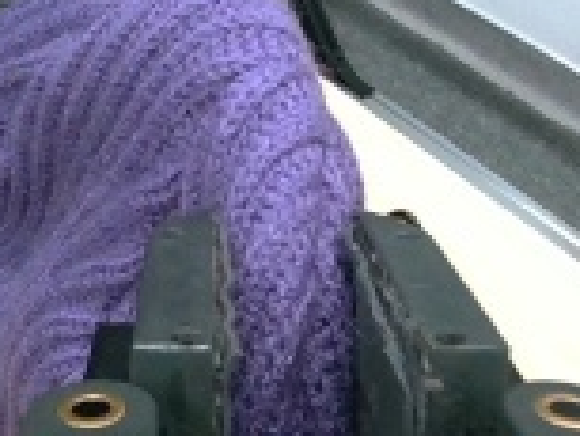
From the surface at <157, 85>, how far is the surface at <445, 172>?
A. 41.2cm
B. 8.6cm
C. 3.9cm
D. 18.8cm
A.
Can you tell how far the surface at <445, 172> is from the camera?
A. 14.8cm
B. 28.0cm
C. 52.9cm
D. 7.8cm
C.
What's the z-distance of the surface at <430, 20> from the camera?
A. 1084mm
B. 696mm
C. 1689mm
C.
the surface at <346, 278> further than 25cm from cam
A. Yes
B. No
B.
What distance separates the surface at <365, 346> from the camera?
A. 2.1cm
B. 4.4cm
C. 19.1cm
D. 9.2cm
D.
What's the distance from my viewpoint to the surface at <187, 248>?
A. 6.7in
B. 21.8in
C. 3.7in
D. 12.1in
C.
